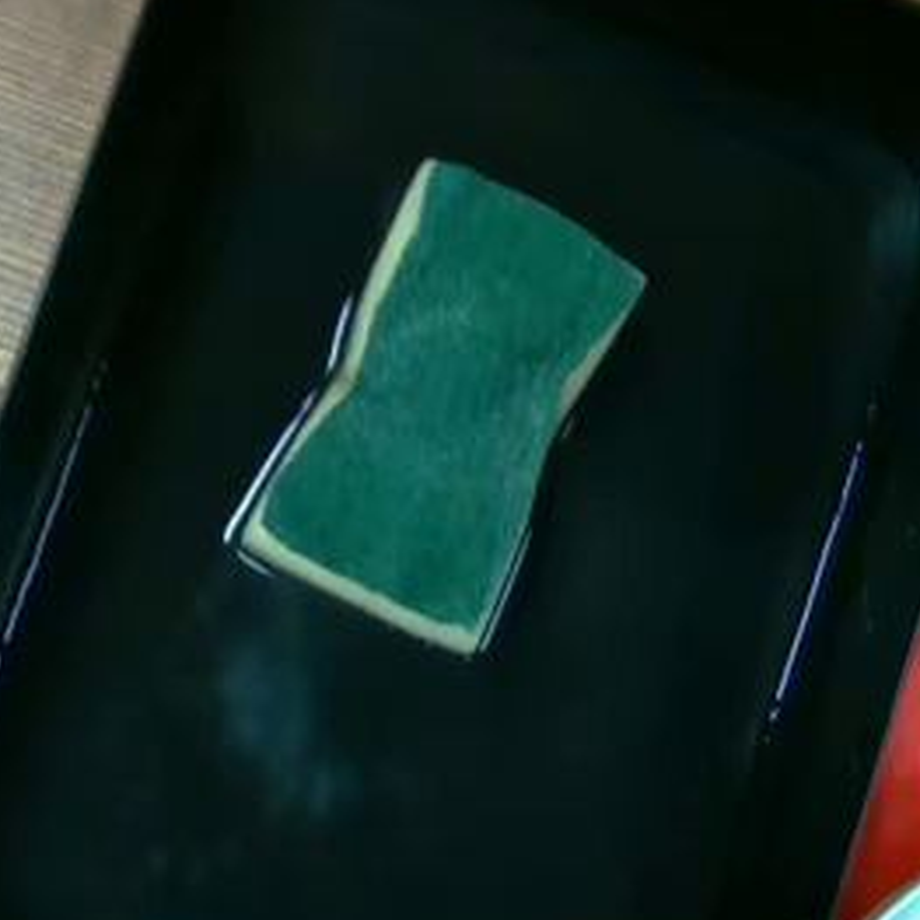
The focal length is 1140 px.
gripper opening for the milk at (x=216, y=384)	No milk in this image.
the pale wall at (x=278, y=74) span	Pale wall not found.
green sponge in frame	Yes.
